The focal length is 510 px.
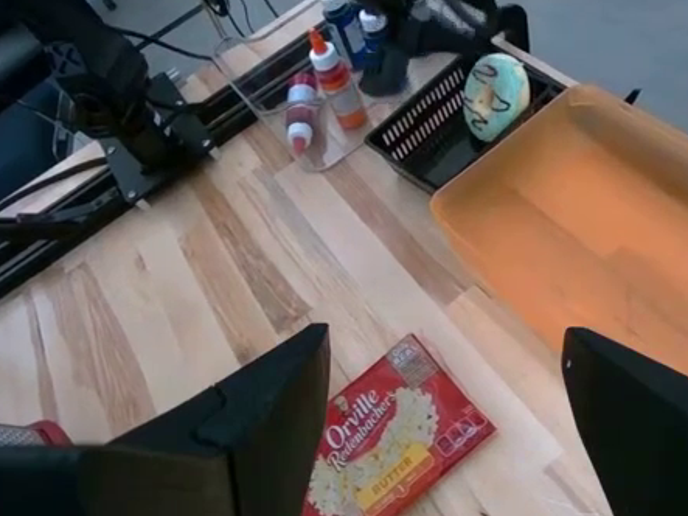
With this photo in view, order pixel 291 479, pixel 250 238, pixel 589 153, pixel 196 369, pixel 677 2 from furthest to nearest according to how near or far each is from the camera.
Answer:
pixel 677 2 > pixel 250 238 > pixel 196 369 > pixel 589 153 > pixel 291 479

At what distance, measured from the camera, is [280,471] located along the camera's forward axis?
0.254 ft

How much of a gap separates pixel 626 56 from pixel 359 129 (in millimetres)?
1503

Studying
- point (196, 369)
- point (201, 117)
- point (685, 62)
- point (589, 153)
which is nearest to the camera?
point (589, 153)

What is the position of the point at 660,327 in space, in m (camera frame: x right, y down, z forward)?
(0.242, 0.053, 0.361)

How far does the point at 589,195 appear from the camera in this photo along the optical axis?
440 millimetres

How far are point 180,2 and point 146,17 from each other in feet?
0.628

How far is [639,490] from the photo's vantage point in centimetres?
7.3

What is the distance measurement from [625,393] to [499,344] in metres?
0.340

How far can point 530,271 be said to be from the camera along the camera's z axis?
1.393 ft

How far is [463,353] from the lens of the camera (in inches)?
16.11

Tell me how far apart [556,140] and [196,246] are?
395mm

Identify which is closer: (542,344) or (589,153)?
(542,344)

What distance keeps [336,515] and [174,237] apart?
14.54 inches

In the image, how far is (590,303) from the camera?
0.390m

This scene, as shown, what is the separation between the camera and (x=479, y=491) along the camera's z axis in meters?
0.352

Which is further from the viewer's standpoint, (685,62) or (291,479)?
(685,62)

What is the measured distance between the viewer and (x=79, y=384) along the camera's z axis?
1.763ft

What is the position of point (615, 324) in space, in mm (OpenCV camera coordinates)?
(213, 52, 375)

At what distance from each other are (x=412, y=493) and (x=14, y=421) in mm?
420

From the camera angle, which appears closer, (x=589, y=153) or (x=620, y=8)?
(x=589, y=153)

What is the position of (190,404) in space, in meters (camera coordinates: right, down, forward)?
(-0.021, 0.021, 0.073)

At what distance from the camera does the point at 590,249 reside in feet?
1.359
